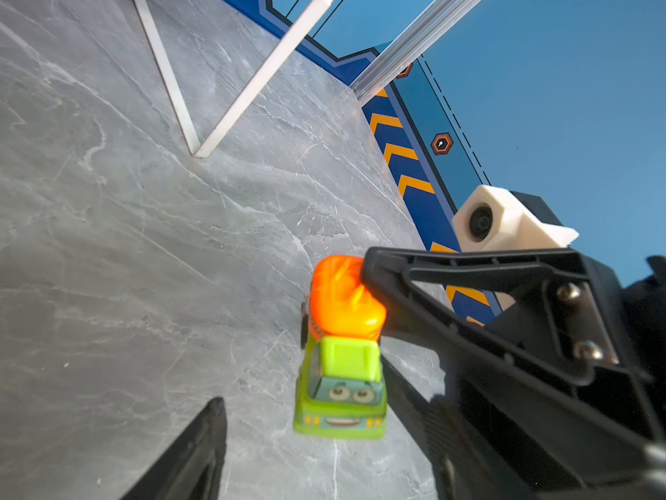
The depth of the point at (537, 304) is 10.6 cm.
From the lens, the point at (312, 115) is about 45.5 cm away.
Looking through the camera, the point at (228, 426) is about 18.7 cm away.
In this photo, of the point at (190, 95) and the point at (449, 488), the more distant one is the point at (190, 95).
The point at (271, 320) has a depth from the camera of 24.3 cm.
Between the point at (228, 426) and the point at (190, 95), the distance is 26.5 cm.
